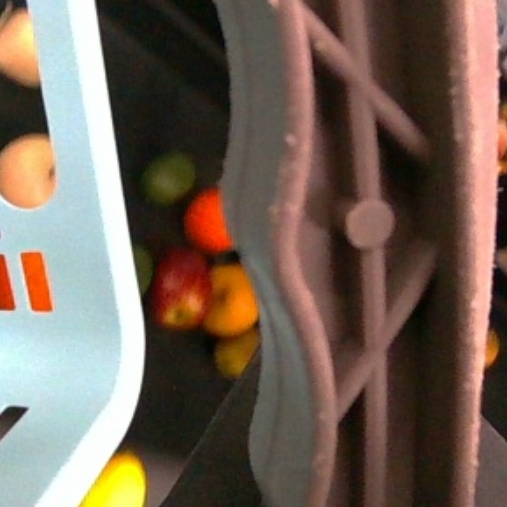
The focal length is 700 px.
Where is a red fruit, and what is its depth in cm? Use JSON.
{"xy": [179, 290], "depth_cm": 74.9}
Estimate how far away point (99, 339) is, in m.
0.25
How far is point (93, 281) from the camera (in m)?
0.25
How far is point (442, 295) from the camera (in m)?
0.07
